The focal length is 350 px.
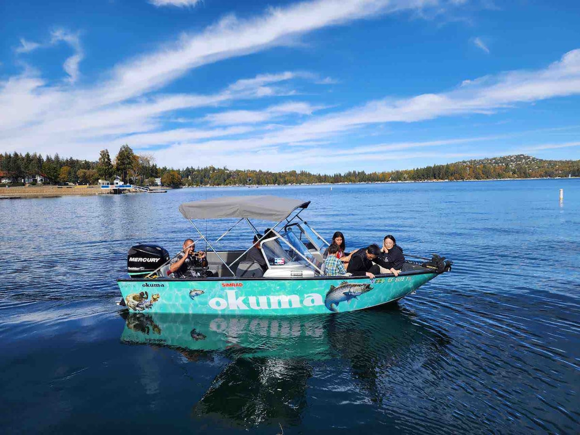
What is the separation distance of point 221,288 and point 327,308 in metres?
2.76

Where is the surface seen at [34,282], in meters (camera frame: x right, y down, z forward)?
(-9.29, 2.38, 12.77)

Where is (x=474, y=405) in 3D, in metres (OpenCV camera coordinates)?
(2.94, 3.00, 5.58)

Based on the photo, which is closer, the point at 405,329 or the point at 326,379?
the point at 326,379

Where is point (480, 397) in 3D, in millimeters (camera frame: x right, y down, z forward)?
(3140, 2973, 5793)

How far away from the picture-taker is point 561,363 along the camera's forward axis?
6742mm

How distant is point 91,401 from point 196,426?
2.03 meters

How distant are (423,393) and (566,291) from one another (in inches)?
316

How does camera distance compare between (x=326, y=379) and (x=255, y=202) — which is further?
(x=255, y=202)

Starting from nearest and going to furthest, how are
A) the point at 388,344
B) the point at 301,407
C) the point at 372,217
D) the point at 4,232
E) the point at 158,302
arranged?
the point at 301,407, the point at 388,344, the point at 158,302, the point at 4,232, the point at 372,217

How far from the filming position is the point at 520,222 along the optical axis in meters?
28.0

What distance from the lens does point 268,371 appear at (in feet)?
22.2

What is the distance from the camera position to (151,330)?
882cm

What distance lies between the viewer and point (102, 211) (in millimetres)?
47844

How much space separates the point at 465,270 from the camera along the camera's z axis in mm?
13789

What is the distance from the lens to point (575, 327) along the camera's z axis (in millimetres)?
8320

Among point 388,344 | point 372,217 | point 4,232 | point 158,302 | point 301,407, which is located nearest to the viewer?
point 301,407

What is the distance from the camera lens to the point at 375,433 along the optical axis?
16.6 feet

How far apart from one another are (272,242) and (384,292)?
320cm

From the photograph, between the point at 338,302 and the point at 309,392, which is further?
the point at 338,302

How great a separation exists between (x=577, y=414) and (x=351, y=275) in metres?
4.64

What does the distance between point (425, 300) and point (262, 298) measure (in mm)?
5110

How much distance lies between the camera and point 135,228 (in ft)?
96.5
